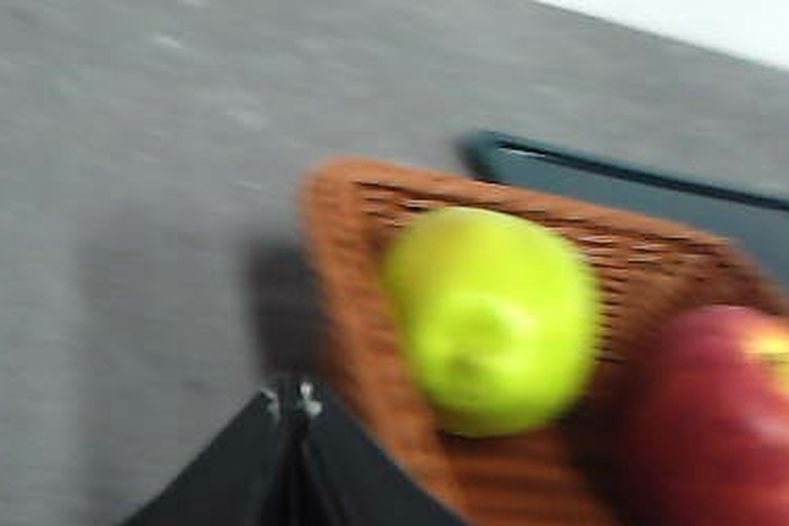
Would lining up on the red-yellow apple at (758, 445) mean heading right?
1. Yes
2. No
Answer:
1
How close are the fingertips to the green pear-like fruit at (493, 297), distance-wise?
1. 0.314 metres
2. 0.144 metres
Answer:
2
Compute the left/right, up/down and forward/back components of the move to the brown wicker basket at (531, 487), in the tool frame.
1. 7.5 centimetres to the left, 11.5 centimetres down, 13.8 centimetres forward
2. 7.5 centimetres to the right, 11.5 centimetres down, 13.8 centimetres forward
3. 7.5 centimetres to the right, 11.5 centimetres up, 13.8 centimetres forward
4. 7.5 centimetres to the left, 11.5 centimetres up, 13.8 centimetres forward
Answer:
2
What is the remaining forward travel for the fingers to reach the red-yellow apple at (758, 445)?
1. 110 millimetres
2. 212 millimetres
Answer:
1
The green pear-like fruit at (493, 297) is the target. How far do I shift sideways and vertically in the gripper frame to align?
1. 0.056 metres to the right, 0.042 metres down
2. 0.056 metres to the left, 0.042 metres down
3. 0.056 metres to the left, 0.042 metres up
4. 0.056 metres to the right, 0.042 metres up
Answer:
1
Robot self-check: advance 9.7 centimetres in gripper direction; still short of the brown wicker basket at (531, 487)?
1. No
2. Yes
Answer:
2
